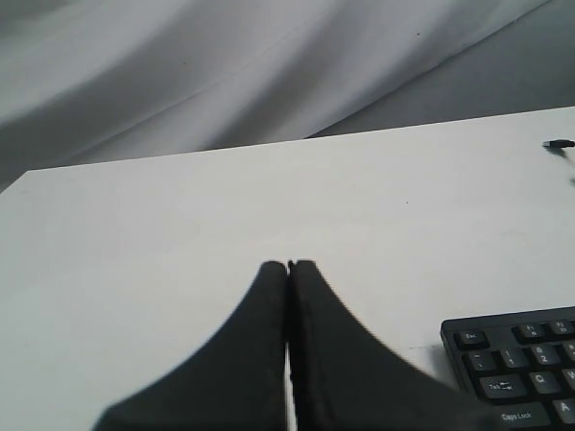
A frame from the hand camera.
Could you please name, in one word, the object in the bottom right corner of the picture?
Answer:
Keyboard
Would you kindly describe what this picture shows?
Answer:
A mostly bare white tabletop stands in front of a grey backdrop, with part of a black keyboard at the lower right, a small dark item near the far right edge, and a blurry dark gripper shape at the bottom.
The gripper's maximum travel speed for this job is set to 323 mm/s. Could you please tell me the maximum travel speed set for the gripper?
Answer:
The gripper's maximum travel speed is set to 323 mm/s.
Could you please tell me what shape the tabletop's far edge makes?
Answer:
The far edge of the tabletop is a straight line that slants slightly upward to the right.
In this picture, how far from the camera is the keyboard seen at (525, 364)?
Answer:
28.4 centimeters
